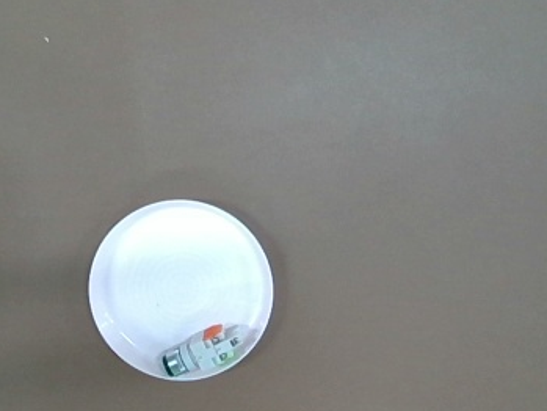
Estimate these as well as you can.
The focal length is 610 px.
How wide is the plate at (181,267) from the gripper's point of view, in mm?
183
What distance is the plate at (181,267) from the camera at, in mm?
619
